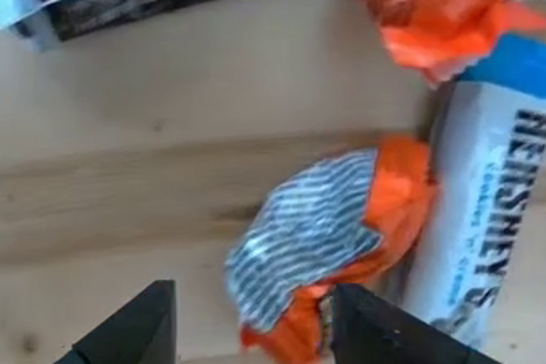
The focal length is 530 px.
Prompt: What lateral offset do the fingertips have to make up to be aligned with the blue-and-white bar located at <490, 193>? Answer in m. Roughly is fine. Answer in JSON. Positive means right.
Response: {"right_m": 0.06}

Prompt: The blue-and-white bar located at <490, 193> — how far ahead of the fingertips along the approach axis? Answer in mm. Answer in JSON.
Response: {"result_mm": 26}

